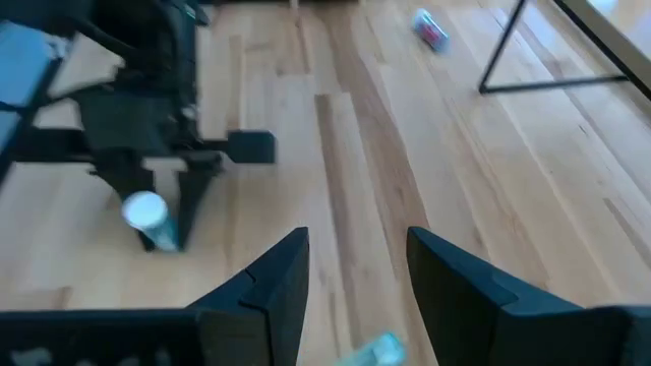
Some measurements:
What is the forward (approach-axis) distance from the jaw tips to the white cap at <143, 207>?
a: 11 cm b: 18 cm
a

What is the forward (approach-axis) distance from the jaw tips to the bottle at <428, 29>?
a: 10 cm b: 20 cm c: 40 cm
c

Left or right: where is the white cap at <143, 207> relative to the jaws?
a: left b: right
a

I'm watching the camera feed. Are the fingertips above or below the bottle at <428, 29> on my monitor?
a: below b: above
a

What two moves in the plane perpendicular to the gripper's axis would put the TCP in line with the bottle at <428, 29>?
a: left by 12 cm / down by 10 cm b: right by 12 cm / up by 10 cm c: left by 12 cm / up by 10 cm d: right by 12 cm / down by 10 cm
b

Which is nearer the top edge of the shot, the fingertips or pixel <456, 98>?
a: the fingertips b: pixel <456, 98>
b

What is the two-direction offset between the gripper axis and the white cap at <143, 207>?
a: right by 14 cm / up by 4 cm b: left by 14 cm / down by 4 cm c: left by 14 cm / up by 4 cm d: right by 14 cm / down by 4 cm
b

